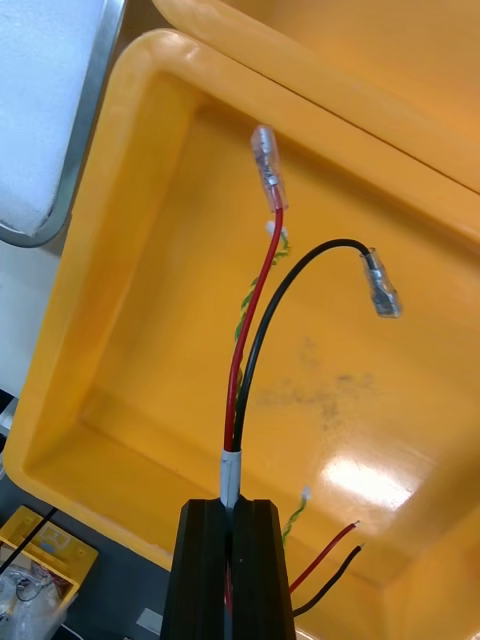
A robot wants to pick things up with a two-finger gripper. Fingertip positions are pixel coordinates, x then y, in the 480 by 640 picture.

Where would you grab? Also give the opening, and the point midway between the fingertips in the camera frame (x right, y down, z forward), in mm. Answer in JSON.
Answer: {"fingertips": [[261, 269], [440, 319]], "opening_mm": 85, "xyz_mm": [55, -12, 184]}

